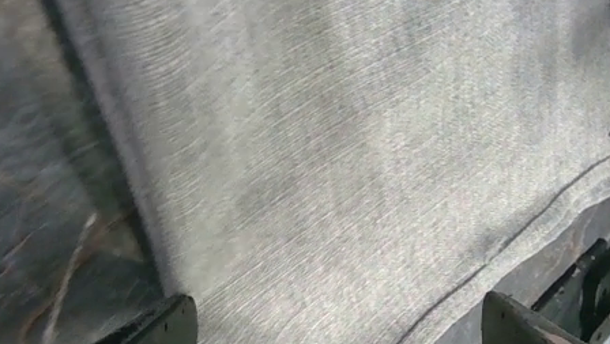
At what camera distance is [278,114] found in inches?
6.20

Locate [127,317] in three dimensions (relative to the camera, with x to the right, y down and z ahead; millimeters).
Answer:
(-44, 36, 145)

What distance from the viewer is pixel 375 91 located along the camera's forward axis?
7.02 inches

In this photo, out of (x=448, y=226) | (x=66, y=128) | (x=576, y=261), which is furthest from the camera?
(x=576, y=261)

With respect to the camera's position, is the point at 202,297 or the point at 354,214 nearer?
the point at 202,297

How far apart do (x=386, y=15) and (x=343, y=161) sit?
0.043m

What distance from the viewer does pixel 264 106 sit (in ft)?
0.505

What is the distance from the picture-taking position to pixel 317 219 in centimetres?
17.7

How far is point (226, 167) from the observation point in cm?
15.1

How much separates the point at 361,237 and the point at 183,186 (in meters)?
0.069

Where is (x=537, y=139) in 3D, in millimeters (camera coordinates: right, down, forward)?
(99, -14, 247)

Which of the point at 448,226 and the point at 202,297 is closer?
the point at 202,297

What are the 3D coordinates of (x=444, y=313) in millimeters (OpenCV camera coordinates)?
(56, 57, 230)

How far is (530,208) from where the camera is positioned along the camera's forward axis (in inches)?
10.19

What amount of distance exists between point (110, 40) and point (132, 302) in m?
0.062

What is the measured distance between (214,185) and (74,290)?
41 millimetres

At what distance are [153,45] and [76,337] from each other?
0.069 m

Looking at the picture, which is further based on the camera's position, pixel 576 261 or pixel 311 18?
pixel 576 261

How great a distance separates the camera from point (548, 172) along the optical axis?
261 mm

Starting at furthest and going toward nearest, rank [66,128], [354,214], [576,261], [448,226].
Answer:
1. [576,261]
2. [448,226]
3. [354,214]
4. [66,128]

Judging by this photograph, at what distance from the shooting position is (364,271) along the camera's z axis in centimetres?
19.6

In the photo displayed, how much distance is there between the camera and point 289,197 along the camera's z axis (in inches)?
6.58

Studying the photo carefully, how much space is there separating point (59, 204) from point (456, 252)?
15.4 cm
